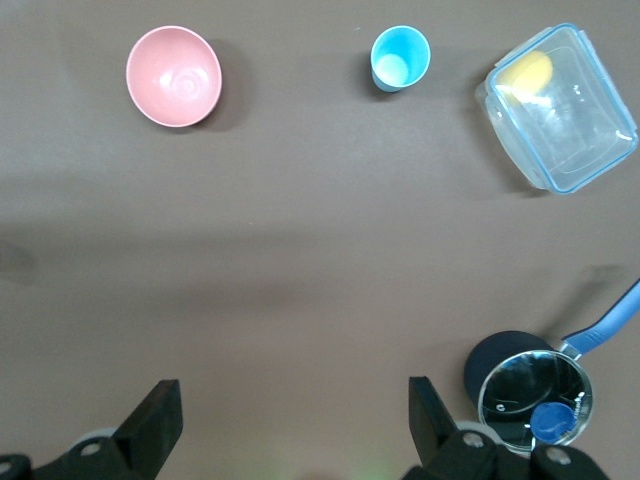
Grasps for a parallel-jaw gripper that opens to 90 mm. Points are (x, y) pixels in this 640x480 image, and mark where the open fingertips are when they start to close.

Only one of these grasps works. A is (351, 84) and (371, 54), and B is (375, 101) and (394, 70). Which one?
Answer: B

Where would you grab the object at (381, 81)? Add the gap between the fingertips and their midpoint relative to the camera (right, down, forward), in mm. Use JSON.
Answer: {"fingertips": [[378, 93], [389, 76]], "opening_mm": 28, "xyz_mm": [88, -225, 553]}

